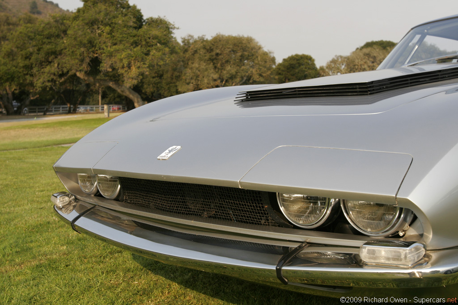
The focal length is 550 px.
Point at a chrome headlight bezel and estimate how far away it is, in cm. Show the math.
Location: (386, 229)
Opposite edges: (343, 214), (409, 222)
Size in pixels = sqrt((409 - 343)^2 + (222 - 214)^2) = 66 px
Real size: about 15.1 cm
Depth = focal length * real size / size in pixels = 550 * 15.1 / 66 = 125.8 cm
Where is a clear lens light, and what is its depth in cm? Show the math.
Location: (392, 253)
Opposite edges: (359, 253), (425, 252)
Size in pixels = sqrt((425 - 359)^2 + (253 - 252)^2) = 66 px
Real size: about 14.2 cm
Depth = focal length * real size / size in pixels = 550 * 14.2 / 66 = 118.3 cm
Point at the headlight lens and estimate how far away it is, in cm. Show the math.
Location: (375, 217)
Opposite edges: (343, 211), (407, 223)
Size in pixels = sqrt((407 - 343)^2 + (223 - 211)^2) = 65 px
Real size: about 15.1 cm
Depth = focal length * real size / size in pixels = 550 * 15.1 / 65 = 127.8 cm
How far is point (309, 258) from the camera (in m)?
1.261
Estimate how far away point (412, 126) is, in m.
1.293
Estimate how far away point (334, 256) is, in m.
1.253
